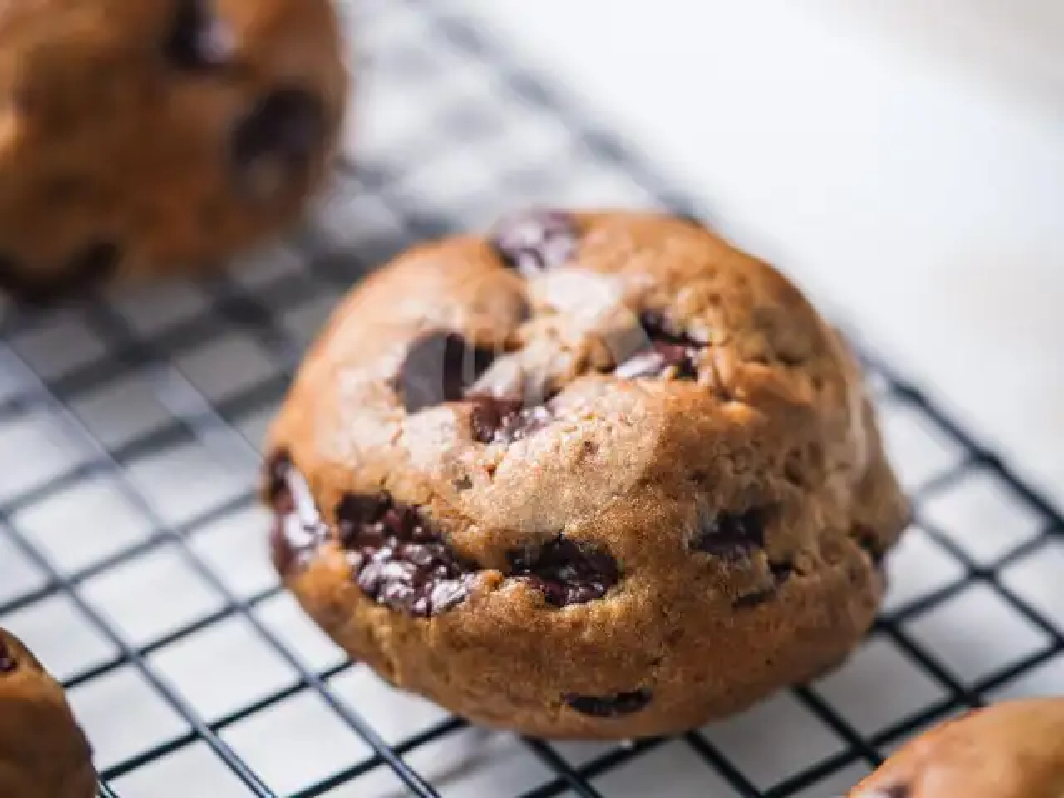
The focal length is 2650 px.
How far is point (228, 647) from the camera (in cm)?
30.1
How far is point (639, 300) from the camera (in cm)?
28.8
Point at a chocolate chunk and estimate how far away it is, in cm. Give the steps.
Pixel: (401, 557)
Opposite edges: (339, 506), (458, 602)
Size in pixels = sqrt((458 - 339)^2 + (602 - 506)^2) = 153 px
Physical size: about 1.6 cm
Depth = focal length * physical size / size in pixels = 2650 * 1.6 / 153 = 27.7 cm
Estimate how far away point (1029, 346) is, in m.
0.360
